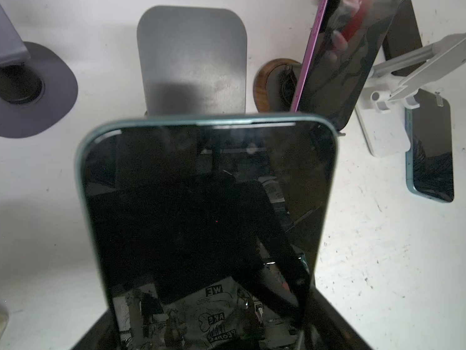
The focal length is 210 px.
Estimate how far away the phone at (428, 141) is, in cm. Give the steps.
True size ~ 14.7 cm
Edge pixels: (428, 91), (430, 198)
Apparent size = sqrt((430 - 428)**2 + (198 - 91)**2) = 107 px
Distance from the camera = focal length * true size / apparent size = 210 * 14.7 / 107 = 28.9 cm
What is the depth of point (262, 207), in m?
0.063
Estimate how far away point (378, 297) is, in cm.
23.0
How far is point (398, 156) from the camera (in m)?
0.281
